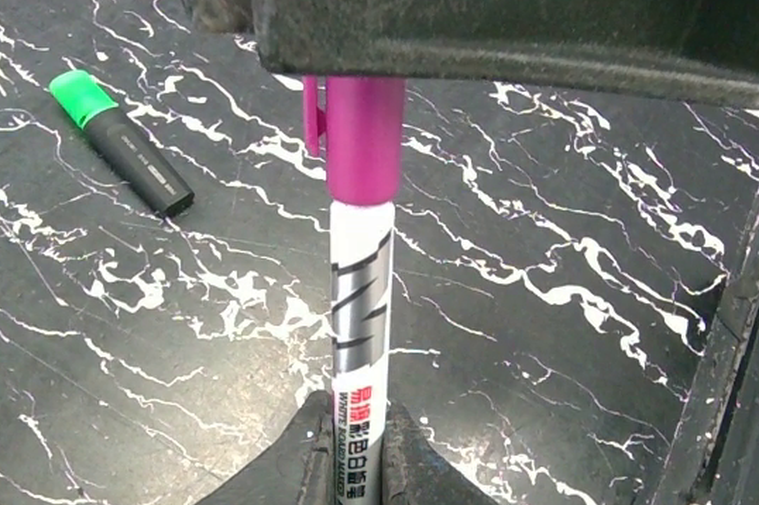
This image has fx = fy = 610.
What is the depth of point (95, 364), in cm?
32.5
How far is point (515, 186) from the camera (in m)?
0.427
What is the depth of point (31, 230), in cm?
34.4
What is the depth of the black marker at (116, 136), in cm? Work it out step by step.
True size ≈ 11.1 cm
Edge pixels: (61, 76), (182, 210)
Size in the image = √((182 − 61)² + (210 − 76)²) = 181 px
Depth = focal length × true size ÷ size in the image = 610 × 11.1 ÷ 181 = 37.4 cm
